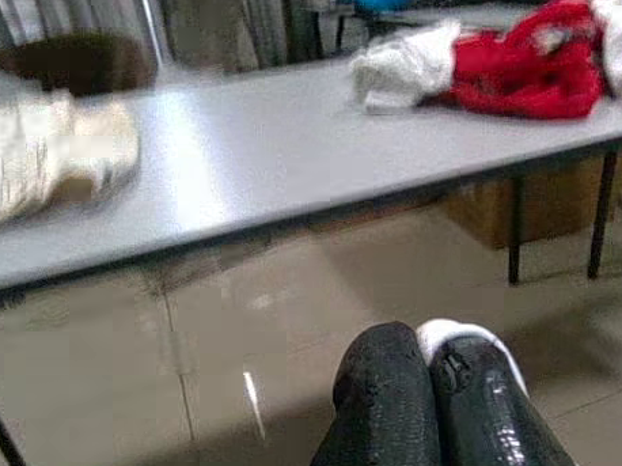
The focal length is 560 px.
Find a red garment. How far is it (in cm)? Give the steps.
Position in the image: (534, 71)
Opposite edges: (455, 56), (594, 56)
Span in the image = 594 - 455 = 139 px
True span ≈ 16.9 cm
Depth = focal length × true span / span in the image = 560 × 16.9 / 139 = 68.1 cm
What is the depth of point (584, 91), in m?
0.641
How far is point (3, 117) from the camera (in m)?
0.722
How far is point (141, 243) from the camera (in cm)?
44.0
